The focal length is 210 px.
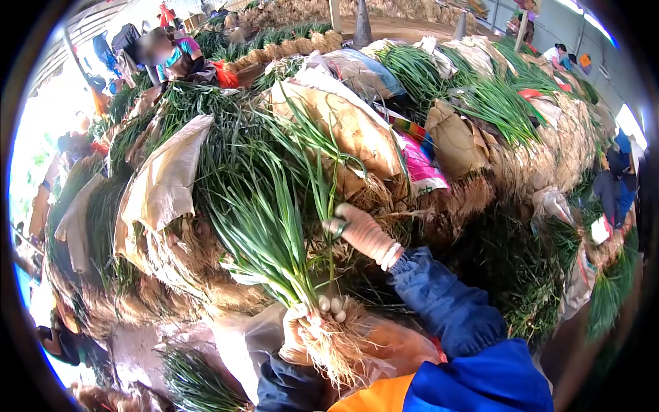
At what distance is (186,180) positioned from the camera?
0.46 metres

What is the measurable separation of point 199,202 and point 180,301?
42.4cm

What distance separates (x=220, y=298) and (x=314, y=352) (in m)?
0.35

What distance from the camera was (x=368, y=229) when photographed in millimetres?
351

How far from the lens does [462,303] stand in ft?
0.87

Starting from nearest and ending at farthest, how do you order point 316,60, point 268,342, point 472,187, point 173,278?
point 268,342
point 173,278
point 472,187
point 316,60

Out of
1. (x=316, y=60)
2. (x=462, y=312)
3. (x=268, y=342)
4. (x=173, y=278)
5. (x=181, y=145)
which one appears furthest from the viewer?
(x=316, y=60)

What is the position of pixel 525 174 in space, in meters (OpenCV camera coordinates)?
(0.810, -0.127, 0.594)

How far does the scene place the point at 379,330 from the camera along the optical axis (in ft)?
1.28

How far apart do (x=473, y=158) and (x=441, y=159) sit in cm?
11.8

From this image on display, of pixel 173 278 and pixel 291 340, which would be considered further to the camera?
pixel 173 278

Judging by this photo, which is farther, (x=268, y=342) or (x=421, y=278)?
(x=268, y=342)

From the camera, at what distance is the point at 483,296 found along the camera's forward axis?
258 mm

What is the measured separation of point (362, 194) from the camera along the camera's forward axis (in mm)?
479

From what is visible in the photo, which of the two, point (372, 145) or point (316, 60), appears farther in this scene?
point (316, 60)

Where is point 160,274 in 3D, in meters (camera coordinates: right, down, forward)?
(-0.477, 0.193, 0.416)

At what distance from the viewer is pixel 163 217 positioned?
0.39 metres

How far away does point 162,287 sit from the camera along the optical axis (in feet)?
1.70

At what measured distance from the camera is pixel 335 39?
5.188ft

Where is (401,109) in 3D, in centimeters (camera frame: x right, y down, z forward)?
(28.9, -39.4, 77.8)

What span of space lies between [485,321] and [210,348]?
951 millimetres

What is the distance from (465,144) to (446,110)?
158mm

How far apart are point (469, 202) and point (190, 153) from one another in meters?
0.91
